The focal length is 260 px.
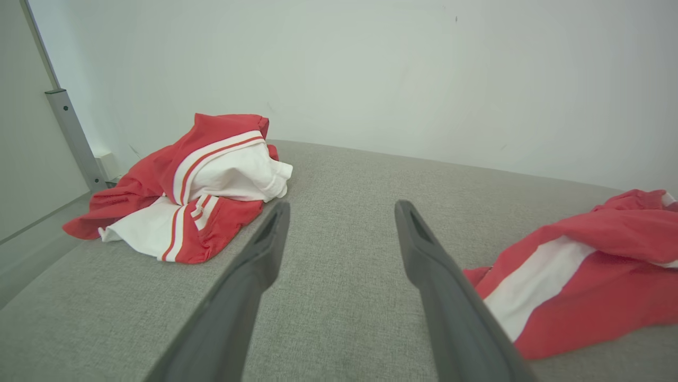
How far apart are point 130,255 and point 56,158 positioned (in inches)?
27.00

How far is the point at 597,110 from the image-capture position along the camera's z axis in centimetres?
52.8

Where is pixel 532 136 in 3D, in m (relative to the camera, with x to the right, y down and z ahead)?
(0.459, -0.156, 0.578)

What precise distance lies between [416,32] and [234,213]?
0.52 m

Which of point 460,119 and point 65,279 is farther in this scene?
point 460,119

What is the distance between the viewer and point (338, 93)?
607 mm

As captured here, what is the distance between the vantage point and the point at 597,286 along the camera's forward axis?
18.6cm

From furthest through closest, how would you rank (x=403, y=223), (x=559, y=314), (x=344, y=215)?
(x=344, y=215), (x=559, y=314), (x=403, y=223)

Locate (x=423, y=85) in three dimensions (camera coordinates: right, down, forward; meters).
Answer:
(0.196, -0.266, 0.568)

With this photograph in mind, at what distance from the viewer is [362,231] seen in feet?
0.91

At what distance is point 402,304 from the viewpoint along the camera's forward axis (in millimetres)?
213

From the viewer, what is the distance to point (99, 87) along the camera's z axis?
70.2cm

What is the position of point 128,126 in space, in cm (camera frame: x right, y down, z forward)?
(-62.8, -23.1, 74.9)

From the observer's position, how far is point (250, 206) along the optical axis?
28.4cm

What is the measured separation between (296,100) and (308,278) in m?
0.52

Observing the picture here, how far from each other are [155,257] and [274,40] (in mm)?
538

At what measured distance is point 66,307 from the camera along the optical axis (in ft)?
0.66

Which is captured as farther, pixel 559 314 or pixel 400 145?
pixel 400 145

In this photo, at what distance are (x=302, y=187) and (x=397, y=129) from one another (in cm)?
37.3

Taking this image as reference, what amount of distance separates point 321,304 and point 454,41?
581 mm

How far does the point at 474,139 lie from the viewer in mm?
605

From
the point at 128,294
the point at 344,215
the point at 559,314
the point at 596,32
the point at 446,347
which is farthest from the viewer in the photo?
the point at 596,32

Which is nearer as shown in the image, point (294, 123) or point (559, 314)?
point (559, 314)
